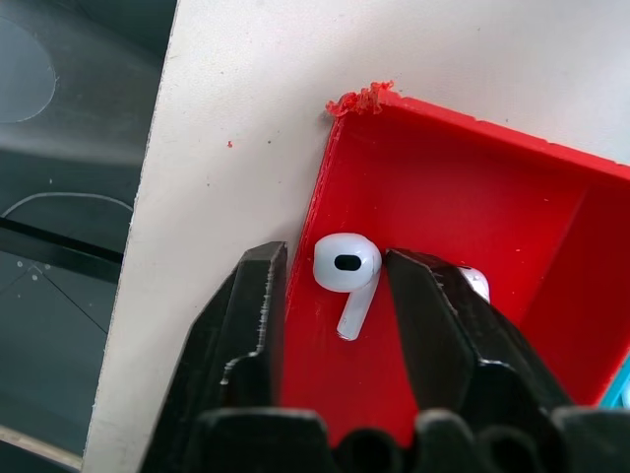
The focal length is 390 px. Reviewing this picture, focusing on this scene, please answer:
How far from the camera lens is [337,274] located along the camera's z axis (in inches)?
3.73

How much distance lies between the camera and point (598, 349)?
0.296 feet

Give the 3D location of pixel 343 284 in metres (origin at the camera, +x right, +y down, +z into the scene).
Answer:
(0.008, 0.012, 0.096)

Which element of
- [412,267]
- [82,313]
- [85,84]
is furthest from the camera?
[82,313]

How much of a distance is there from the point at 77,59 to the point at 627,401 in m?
0.29

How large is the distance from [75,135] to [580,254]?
261 mm

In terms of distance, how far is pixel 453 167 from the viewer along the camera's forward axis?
0.10 metres

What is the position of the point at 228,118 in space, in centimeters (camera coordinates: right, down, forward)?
(-2.0, -2.9, 9.7)

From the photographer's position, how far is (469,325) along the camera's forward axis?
0.06 meters

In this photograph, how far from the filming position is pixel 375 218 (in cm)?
10.2

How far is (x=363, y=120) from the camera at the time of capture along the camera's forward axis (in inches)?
3.71

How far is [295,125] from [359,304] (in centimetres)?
5.0

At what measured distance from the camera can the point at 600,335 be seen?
0.09 m

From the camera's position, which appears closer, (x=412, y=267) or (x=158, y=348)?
(x=412, y=267)

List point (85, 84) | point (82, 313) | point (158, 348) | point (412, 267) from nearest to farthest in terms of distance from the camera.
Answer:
point (412, 267) < point (158, 348) < point (85, 84) < point (82, 313)

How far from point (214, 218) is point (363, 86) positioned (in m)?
0.05

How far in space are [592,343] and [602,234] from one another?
2.7 centimetres

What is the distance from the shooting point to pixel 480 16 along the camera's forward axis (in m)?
0.09

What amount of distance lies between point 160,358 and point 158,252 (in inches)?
1.32

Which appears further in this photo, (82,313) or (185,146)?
(82,313)

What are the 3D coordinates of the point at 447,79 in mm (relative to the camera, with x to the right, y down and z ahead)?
(34, -39, 95)

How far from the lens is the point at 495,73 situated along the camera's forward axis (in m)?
0.10

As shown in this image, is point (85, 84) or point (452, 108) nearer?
point (452, 108)
